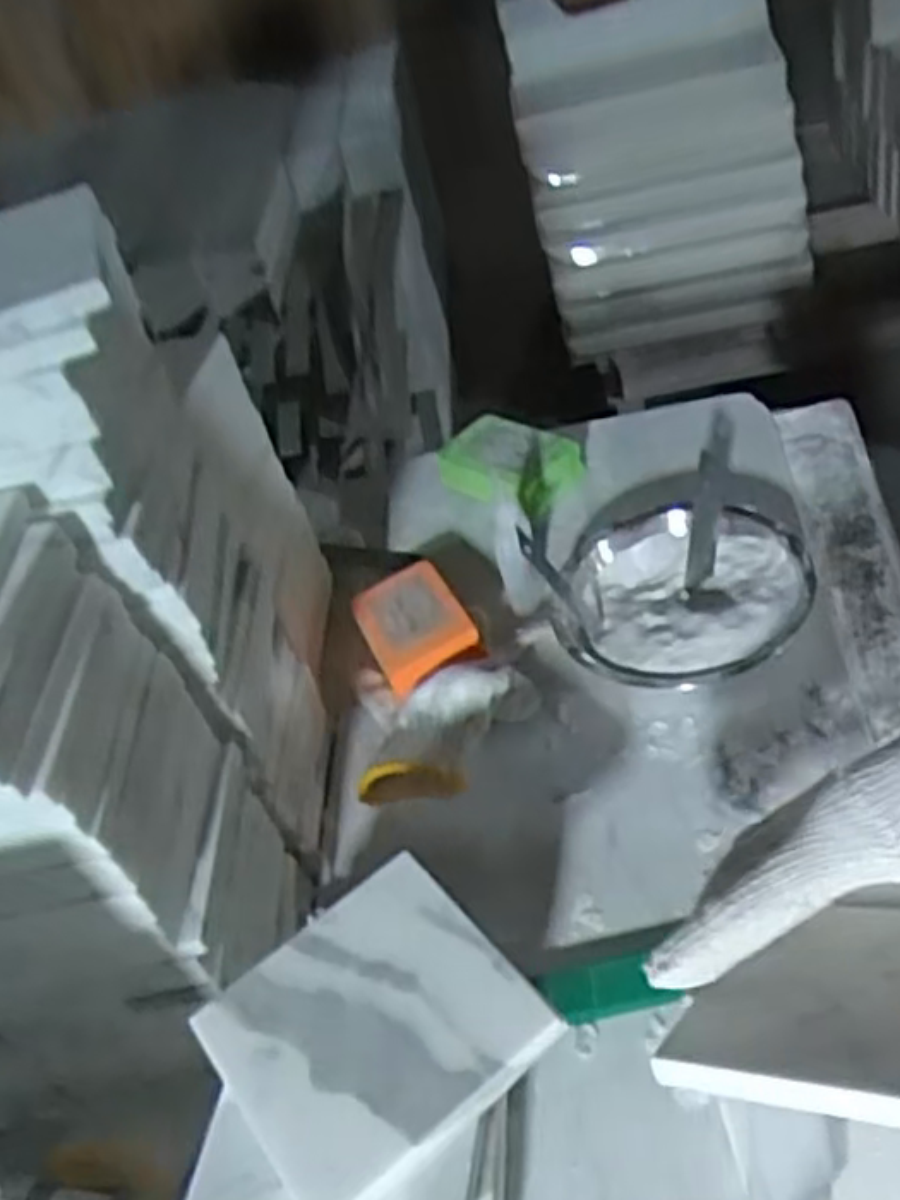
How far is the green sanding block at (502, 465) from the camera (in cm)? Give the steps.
Edge pixels: (440, 449), (575, 486)
Real span: about 10.2 cm
Apparent span = sqrt((575 - 440)^2 + (486 - 449)^2) = 140 px
Focal length: about 1100 px
Distance from the camera = focal length * real span / apparent span = 1100 * 10.2 / 140 = 80.1 cm
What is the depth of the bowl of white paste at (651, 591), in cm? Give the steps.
Edge pixels: (555, 601), (812, 601)
Real span: about 15.3 cm
Apparent span = 812 - 555 = 257 px
Distance from the camera = focal length * real span / apparent span = 1100 * 15.3 / 257 = 65.5 cm
